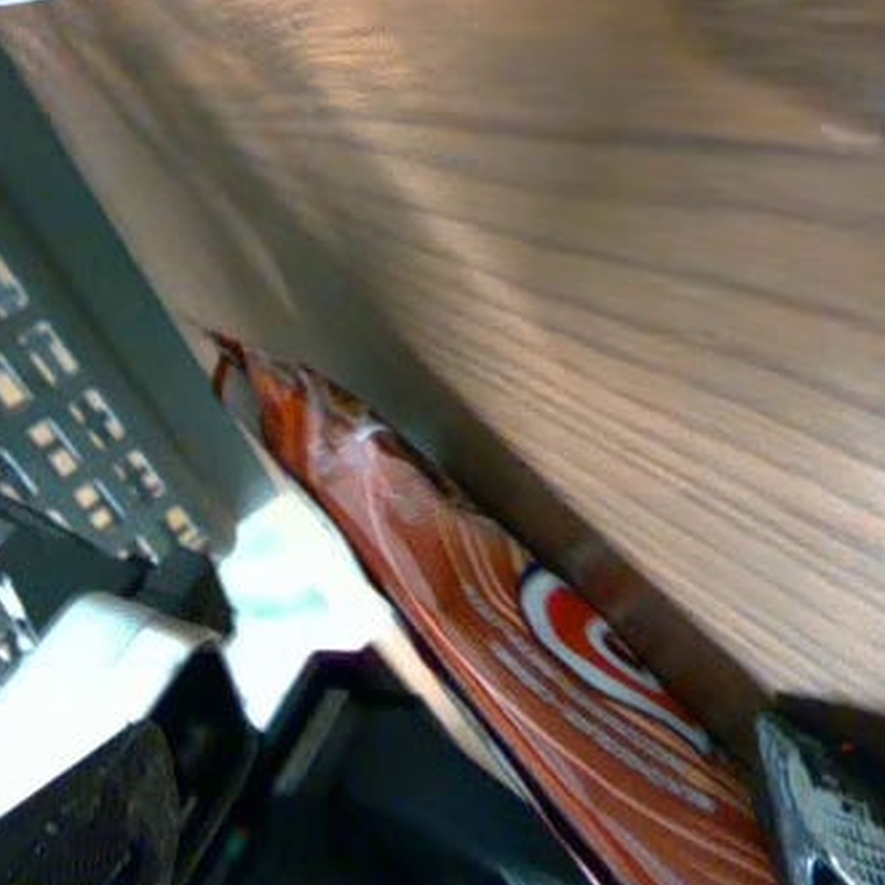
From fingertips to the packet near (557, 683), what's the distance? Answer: ~20 mm
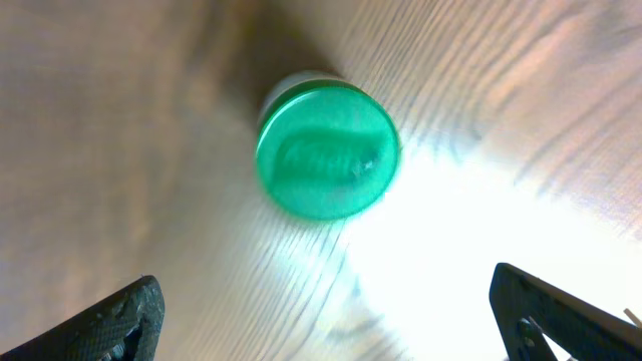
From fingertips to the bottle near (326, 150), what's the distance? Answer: ~71 mm
